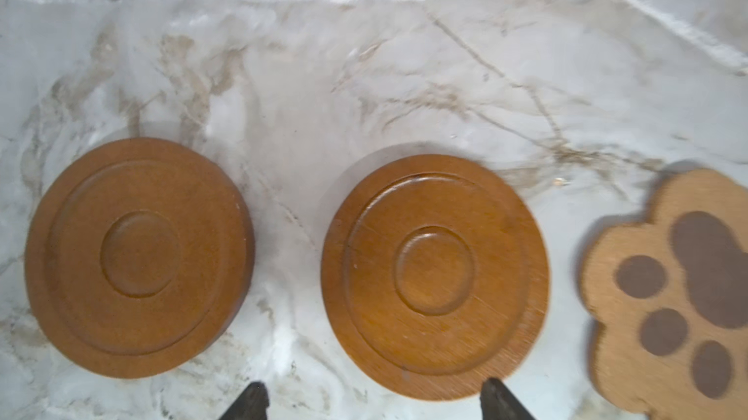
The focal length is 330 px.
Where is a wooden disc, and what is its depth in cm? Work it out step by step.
Location: (435, 268)
Edges: (333, 328), (536, 226)
Apparent span = sqrt((536 - 333)**2 + (328 - 226)**2) = 227 px
Real span ~ 10.6 cm
Distance = focal length * real span / apparent span = 330 * 10.6 / 227 = 15.4 cm
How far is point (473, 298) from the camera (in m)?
0.157
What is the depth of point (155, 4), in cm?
18.1
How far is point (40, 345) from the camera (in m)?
0.162
